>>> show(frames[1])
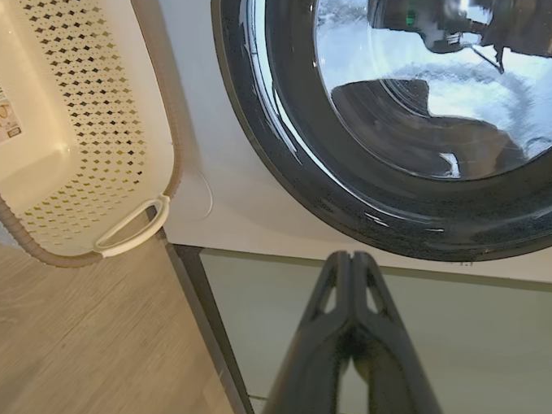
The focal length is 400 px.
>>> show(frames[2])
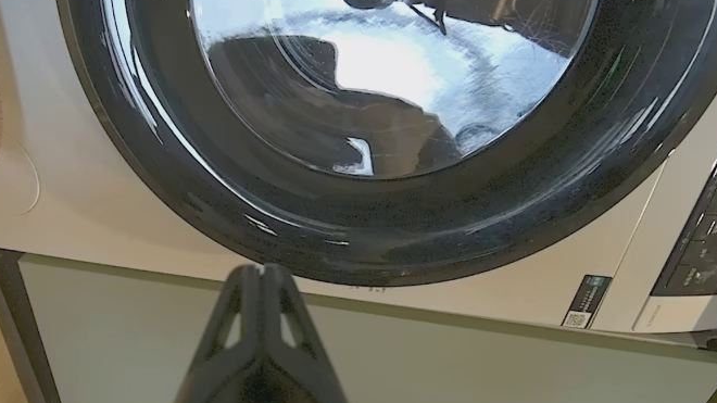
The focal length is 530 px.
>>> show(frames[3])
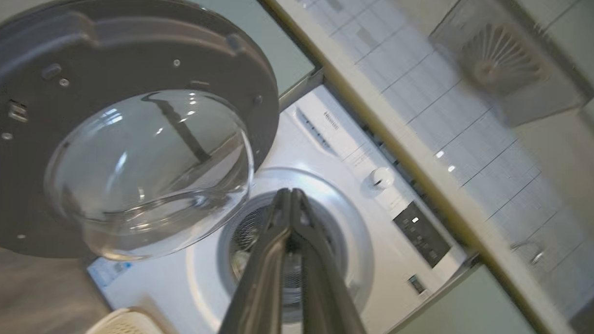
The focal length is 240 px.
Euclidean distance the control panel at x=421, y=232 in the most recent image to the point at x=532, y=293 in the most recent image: 27.4cm
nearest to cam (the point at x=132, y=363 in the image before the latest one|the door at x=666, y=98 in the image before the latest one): the door at x=666, y=98 in the image before the latest one
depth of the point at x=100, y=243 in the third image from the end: 44.7cm
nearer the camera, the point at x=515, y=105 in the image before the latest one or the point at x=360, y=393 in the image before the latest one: the point at x=515, y=105 in the image before the latest one
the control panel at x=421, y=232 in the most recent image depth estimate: 57.8cm
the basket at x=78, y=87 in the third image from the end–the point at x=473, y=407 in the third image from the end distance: 78.5cm
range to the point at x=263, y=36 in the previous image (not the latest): 44.0cm
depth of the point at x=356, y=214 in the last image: 59.1cm
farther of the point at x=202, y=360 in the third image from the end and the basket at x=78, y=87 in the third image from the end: the point at x=202, y=360 in the third image from the end
